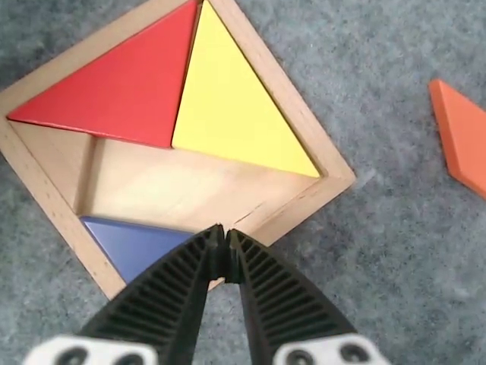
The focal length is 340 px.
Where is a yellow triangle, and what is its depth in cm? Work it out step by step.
Pixel: (231, 106)
Edge pixels: (173, 146), (263, 87)
Apparent size = sqrt((263 - 173)^2 + (146 - 87)^2) = 108 px
True size ≈ 5.2 cm
Distance from the camera = focal length * true size / apparent size = 340 * 5.2 / 108 = 16.4 cm
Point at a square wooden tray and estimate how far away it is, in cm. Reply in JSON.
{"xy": [323, 177], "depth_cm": 17.0}
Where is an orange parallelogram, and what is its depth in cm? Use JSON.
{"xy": [462, 133], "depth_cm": 17.5}
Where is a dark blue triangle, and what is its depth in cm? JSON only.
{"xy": [137, 243], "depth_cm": 15.6}
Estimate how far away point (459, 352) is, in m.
0.174
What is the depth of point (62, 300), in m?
0.157
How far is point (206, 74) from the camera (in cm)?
16.2
